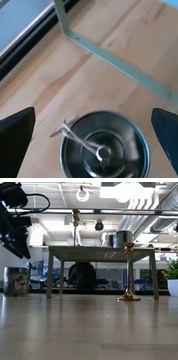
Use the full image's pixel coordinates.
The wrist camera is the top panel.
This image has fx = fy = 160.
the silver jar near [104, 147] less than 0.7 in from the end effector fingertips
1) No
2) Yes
1
